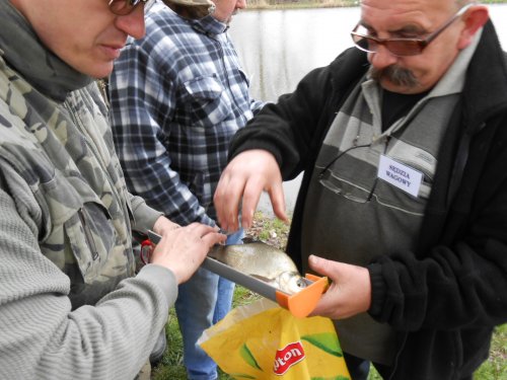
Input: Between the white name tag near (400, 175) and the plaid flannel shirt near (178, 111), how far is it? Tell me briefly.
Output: Just about 0.6 m.
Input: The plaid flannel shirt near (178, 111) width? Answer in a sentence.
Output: I'd estimate 0.5 m.
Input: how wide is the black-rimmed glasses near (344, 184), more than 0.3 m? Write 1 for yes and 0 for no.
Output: 0
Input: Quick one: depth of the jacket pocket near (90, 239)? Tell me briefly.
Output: 1.1 m or so.
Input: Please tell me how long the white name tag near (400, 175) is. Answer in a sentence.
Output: I'd guess 0.1 m.
